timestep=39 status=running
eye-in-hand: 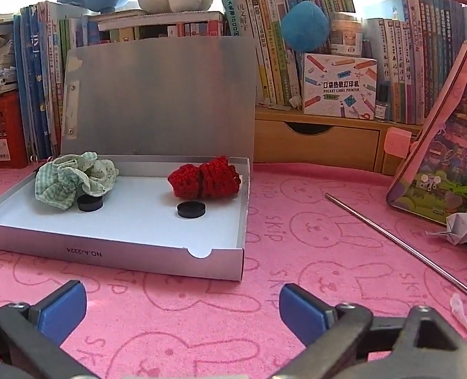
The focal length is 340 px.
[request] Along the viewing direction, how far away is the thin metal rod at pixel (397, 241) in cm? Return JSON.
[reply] {"result_cm": 35.7}
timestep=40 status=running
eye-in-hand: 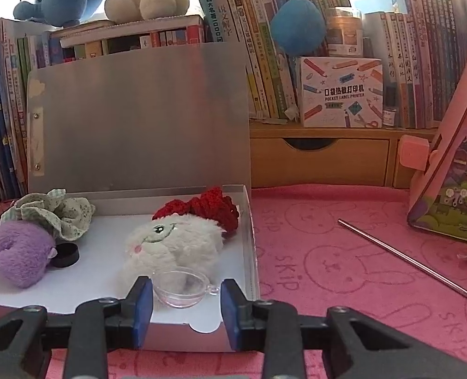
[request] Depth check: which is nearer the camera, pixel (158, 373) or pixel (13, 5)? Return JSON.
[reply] {"result": "pixel (158, 373)"}
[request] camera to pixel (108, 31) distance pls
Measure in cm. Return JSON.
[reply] {"result_cm": 41.9}
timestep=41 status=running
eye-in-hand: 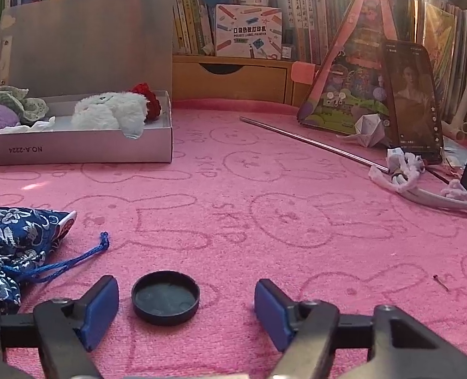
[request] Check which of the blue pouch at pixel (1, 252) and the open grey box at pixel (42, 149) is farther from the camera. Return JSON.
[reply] {"result": "open grey box"}
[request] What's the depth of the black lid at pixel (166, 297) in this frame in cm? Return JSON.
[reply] {"result_cm": 15.7}
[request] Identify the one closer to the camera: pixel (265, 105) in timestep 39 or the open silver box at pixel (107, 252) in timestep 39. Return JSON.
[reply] {"result": "open silver box at pixel (107, 252) in timestep 39"}
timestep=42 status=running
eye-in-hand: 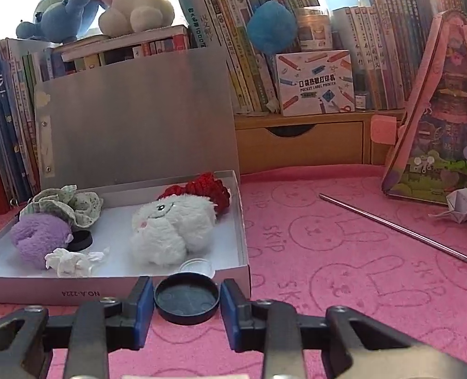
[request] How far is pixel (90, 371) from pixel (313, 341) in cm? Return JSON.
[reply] {"result_cm": 6.0}
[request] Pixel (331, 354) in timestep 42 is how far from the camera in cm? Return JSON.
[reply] {"result_cm": 7.9}
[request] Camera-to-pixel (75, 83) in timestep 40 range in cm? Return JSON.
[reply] {"result_cm": 42.4}
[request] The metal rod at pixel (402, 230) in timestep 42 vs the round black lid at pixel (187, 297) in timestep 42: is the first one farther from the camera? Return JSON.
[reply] {"result": true}
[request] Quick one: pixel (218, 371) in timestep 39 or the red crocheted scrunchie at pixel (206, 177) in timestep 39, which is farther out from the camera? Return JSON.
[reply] {"result": "red crocheted scrunchie at pixel (206, 177) in timestep 39"}
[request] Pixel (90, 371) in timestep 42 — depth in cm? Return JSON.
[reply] {"result_cm": 5.6}
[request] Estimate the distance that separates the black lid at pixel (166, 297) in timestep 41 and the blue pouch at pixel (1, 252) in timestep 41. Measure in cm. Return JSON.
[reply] {"result_cm": 8.6}
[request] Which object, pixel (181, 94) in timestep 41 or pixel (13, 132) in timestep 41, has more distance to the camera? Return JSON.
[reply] {"result": "pixel (181, 94) in timestep 41"}
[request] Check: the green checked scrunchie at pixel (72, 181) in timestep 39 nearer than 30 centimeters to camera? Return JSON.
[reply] {"result": false}
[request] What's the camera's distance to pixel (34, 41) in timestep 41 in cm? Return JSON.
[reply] {"result_cm": 47.6}
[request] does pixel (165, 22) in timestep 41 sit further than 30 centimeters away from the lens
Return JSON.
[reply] {"result": true}
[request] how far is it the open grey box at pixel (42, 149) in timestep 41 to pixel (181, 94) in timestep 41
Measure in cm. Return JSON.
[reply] {"result_cm": 31.6}
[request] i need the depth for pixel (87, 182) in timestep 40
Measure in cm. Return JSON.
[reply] {"result_cm": 43.6}
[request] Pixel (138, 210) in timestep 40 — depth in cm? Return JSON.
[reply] {"result_cm": 41.6}
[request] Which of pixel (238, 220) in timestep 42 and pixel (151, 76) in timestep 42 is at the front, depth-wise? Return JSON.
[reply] {"result": "pixel (238, 220) in timestep 42"}
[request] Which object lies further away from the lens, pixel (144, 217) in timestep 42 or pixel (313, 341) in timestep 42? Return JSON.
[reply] {"result": "pixel (144, 217) in timestep 42"}
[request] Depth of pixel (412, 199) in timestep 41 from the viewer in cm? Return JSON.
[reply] {"result_cm": 29.7}
